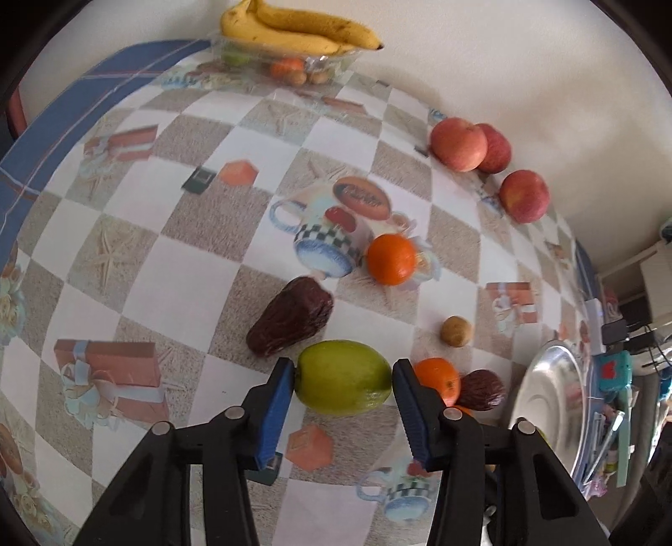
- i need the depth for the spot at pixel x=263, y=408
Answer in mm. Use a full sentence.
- The spot at pixel x=263, y=408 appears at a camera distance of 80 mm.
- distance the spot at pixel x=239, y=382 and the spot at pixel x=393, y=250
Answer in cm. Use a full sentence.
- Measured in 3D, the distance from the spot at pixel x=239, y=382 to the spot at pixel x=393, y=250 is 13.2 cm.
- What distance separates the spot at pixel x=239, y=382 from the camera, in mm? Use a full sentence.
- From the lens, the spot at pixel x=239, y=382 is about 142 mm away.
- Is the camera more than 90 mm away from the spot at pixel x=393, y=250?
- Yes.
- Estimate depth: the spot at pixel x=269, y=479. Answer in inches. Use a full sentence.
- Seen from the camera, the spot at pixel x=269, y=479 lies at a depth of 5.0 in.
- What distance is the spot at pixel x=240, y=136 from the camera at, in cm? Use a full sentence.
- Seen from the camera, the spot at pixel x=240, y=136 lies at a depth of 19.1 cm.
